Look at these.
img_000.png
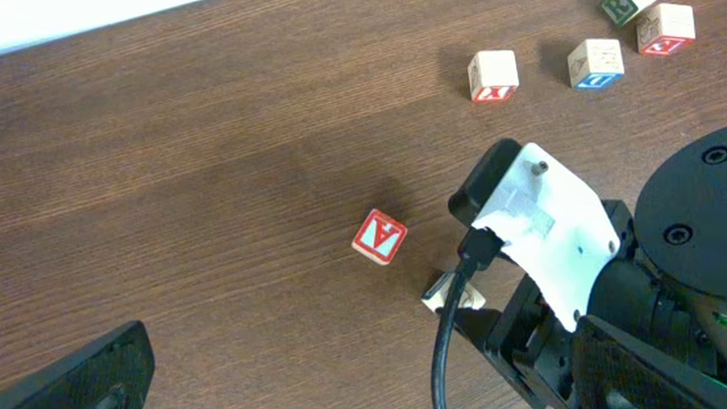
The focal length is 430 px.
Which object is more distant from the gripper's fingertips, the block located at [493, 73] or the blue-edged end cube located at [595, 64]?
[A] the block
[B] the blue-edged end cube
B
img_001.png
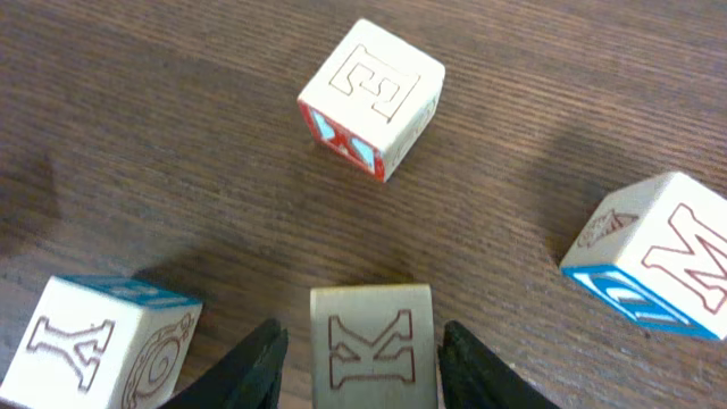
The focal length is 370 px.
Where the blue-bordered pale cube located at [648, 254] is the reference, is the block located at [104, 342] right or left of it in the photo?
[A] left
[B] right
A
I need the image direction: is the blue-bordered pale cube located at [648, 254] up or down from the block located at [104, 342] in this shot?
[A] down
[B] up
B
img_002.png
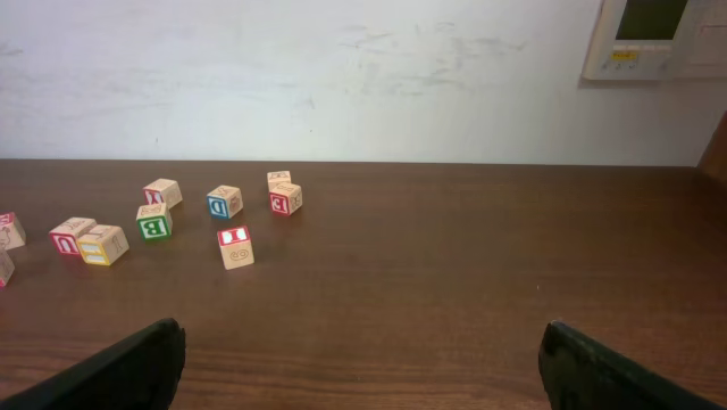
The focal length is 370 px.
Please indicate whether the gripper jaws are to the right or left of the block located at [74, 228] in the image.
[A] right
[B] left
A
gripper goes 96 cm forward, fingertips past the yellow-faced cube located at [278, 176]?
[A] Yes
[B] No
A
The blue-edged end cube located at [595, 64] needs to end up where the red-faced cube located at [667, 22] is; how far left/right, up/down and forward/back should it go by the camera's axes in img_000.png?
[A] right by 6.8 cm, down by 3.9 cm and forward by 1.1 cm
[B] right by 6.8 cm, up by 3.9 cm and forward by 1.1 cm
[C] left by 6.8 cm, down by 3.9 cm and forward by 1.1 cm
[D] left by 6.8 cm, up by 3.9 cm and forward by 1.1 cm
B
